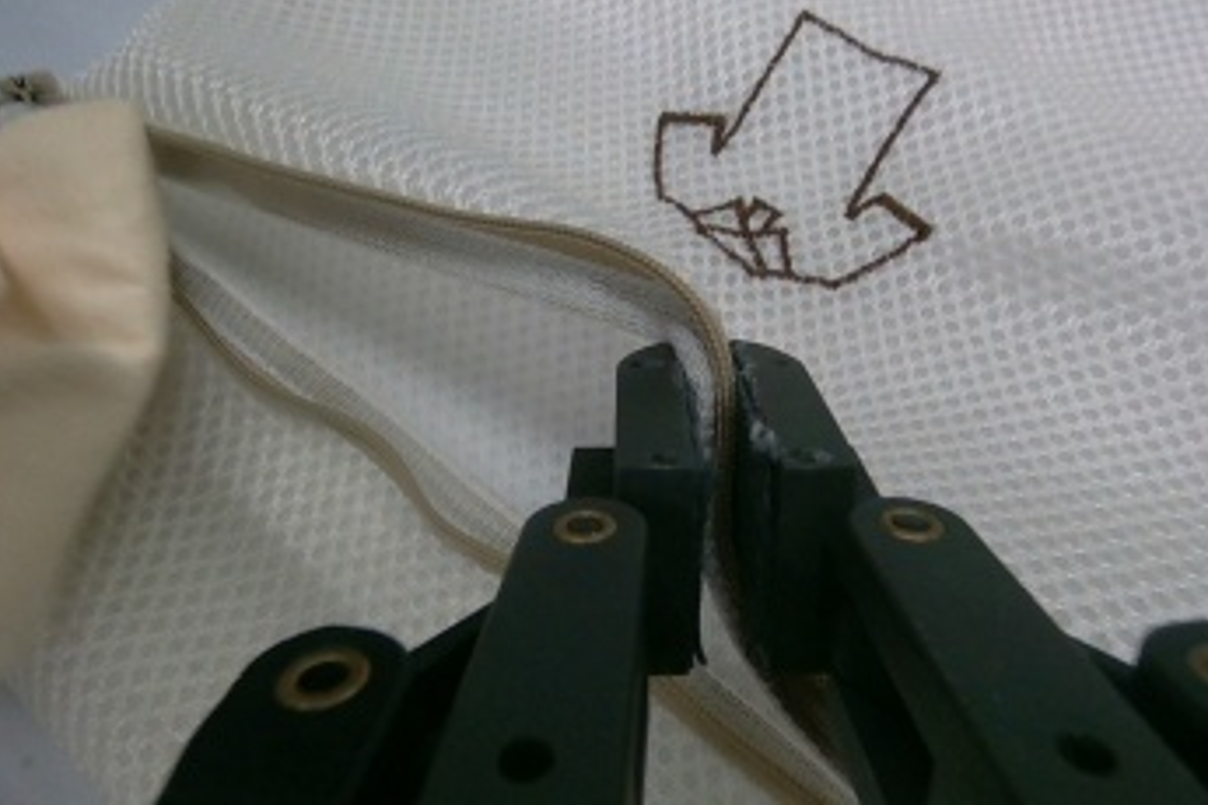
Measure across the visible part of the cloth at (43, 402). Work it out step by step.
True size: about 7.8 cm
Endpoints: (43, 117), (43, 617)
Size in the image = 617 - 117 = 500 px
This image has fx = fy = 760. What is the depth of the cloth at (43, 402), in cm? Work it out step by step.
Depth = focal length * true size / size in the image = 760 * 7.8 / 500 = 11.9 cm
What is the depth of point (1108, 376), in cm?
13.7
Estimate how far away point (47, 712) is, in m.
0.103
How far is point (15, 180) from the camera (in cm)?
11.5
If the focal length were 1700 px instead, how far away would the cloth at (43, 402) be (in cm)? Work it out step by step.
Depth = focal length * true size / size in the image = 1700 * 7.8 / 500 = 26.5 cm
